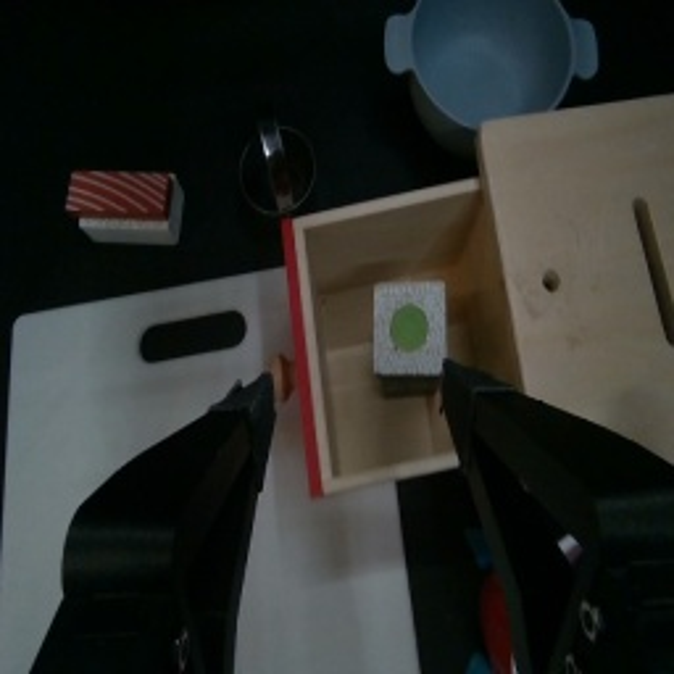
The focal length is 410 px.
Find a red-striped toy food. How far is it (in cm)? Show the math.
Pixel: (125, 201)
Opposite edges: (67, 207), (182, 207)
Apparent size = 182 - 67 = 115 px
Physical size ≈ 8.0 cm
Depth = focal length × physical size / apparent size = 410 × 8.0 / 115 = 28.5 cm
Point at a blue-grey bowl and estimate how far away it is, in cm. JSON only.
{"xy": [493, 59], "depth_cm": 34.5}
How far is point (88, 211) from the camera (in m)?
0.297
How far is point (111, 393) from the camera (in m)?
0.293
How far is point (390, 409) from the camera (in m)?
0.294
